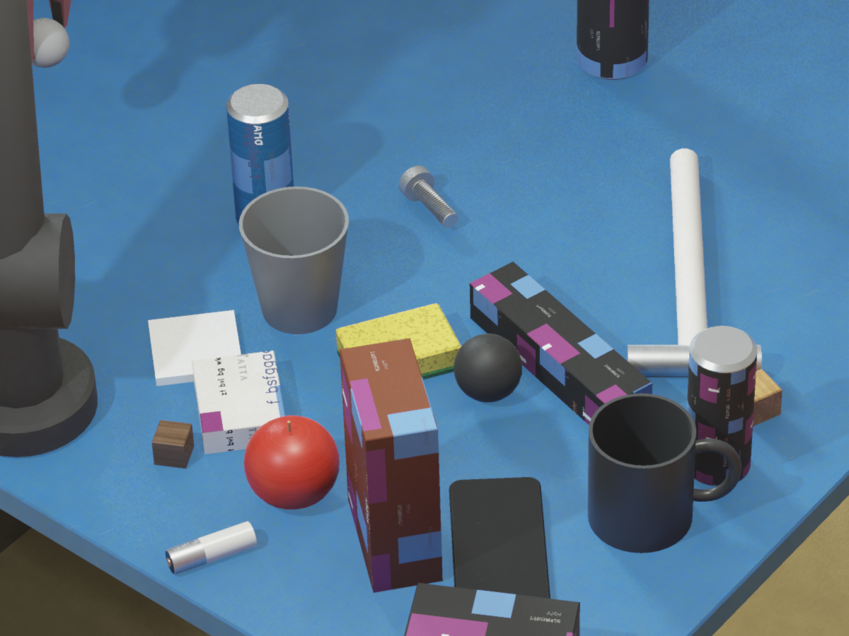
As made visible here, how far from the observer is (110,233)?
288.3cm

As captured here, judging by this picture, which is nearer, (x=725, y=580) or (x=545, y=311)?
(x=725, y=580)

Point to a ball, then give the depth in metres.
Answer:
(49,42), 2.802 metres

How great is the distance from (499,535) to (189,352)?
0.34 meters

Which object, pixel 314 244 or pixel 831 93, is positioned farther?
pixel 831 93

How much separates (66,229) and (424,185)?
0.40m

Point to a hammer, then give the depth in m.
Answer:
[684,275], 2.787 m

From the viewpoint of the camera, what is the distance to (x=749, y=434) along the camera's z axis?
102.60 inches

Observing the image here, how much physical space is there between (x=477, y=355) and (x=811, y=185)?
0.41 meters

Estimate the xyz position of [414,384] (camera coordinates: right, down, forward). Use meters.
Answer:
(-0.007, 0.051, 2.487)

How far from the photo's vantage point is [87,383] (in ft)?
8.83

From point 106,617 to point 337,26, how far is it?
98.3 cm

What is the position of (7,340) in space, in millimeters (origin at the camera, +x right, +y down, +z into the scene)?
(-333, 18, 2620)

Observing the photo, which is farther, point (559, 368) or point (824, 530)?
point (824, 530)

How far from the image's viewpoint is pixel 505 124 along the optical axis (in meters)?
2.98

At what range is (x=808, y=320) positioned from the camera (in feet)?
9.11

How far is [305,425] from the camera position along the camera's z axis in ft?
8.53

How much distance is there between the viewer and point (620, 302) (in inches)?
110.23

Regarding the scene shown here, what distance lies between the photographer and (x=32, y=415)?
8.740 ft
